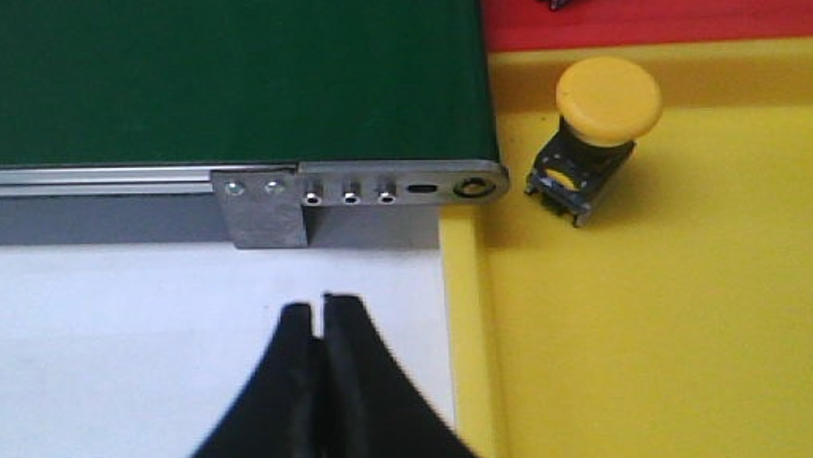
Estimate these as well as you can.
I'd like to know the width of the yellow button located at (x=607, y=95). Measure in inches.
1.5
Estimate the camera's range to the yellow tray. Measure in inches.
12.6
